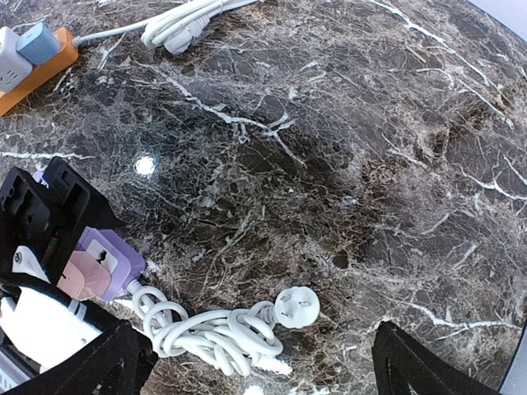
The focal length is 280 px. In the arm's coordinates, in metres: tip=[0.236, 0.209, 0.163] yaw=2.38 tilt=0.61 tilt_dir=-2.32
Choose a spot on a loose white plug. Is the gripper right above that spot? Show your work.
Loose white plug: at (296, 307)
Where the gripper would land: (258, 285)
Gap right in the picture: about 0.029 m
Gap up in the picture: about -0.011 m
Picture right, in the arm's axes = (cos(yaw), sin(yaw)) = (cos(2.38), sin(2.38)) = (-0.724, 0.690)
Picture up, in the arm's axes = (-sin(yaw), cos(yaw)) = (-0.690, -0.724)
Move = gap right * picture right + gap up * picture up = 0.029 * (-0.724, 0.690) + (-0.011) * (-0.690, -0.724) = (-0.013, 0.028) m
New position = tip + move = (0.236, 0.209) + (-0.013, 0.028) = (0.223, 0.237) m
Length of the move = sqrt((-0.013)^2 + 0.028^2) = 0.031 m
Lined up (within 0.02 m)? 0.031 >= 0.02, so no
